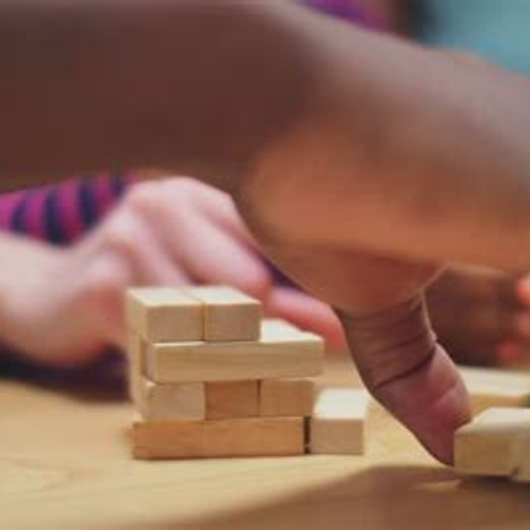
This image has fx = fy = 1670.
Operator: What distance is the jenga tower from the camera at (millimeters)?
Robot: 455 mm.
Operator: whats closer to the camera the surface at (141, 263) or the surface at (374, 354)
Robot: The surface at (374, 354).
Operator: So how far away from us is the surface at (370, 120) in this picture (millimeters)?
Robot: 361 mm.
